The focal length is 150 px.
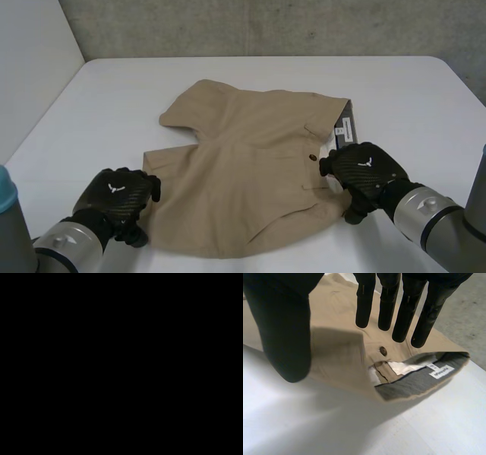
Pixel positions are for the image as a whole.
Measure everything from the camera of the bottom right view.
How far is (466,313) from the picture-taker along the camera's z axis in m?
0.571

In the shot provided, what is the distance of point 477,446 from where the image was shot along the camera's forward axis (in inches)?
8.51

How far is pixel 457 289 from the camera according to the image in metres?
0.576

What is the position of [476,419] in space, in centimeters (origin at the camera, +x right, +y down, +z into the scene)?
(20.2, 10.2, 26.6)

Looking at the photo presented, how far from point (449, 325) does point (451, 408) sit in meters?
0.473

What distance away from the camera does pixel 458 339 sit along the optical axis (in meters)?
0.603

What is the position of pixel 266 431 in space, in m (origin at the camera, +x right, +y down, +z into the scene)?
(-0.079, 0.056, 0.122)

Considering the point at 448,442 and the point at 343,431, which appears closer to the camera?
the point at 343,431

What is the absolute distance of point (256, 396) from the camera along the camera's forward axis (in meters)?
0.138

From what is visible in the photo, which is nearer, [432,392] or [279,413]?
[279,413]

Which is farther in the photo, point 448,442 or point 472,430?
point 472,430

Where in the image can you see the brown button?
(383, 350)

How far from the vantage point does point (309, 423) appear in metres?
0.142

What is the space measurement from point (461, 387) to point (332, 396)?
0.312 m

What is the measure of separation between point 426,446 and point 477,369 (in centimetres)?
48.8

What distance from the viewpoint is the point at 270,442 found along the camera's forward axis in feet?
0.383

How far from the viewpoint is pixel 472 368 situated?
0.508 meters

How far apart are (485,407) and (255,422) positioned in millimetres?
407
